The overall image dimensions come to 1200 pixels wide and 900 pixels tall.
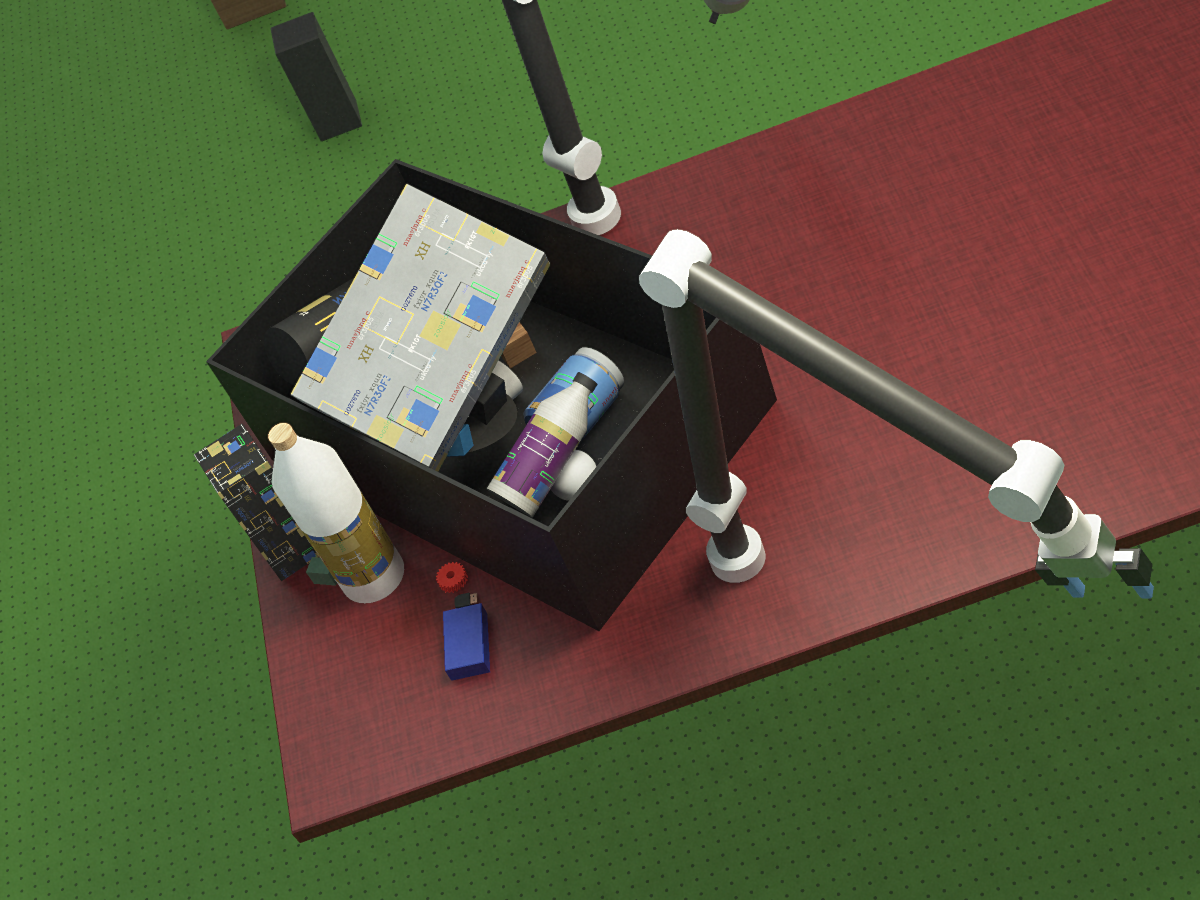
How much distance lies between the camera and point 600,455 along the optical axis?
2468 millimetres

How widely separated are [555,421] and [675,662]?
0.337 m

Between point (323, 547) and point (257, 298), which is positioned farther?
point (257, 298)

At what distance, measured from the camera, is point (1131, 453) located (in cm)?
225.5

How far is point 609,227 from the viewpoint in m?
2.713

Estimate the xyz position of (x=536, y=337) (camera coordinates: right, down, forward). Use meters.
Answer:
(-0.090, -0.159, 2.628)

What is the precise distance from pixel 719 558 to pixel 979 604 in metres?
1.073

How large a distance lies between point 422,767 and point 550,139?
91.6 cm

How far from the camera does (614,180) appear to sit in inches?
161.19

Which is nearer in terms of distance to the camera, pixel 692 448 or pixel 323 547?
pixel 692 448

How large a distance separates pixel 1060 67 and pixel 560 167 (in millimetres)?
735

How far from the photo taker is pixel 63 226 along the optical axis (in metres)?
4.508

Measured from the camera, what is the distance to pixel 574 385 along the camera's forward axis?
2363mm

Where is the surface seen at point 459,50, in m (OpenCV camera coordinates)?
(-0.340, -0.967, 4.513)

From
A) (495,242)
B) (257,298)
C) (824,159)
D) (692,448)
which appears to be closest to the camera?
(692,448)

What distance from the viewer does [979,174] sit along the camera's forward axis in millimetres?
2596

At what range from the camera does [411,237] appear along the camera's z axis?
2.326 metres

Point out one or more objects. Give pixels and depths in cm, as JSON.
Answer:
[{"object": "block", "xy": [466, 642], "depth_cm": 231.4}, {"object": "box", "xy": [421, 327], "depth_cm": 230.7}]
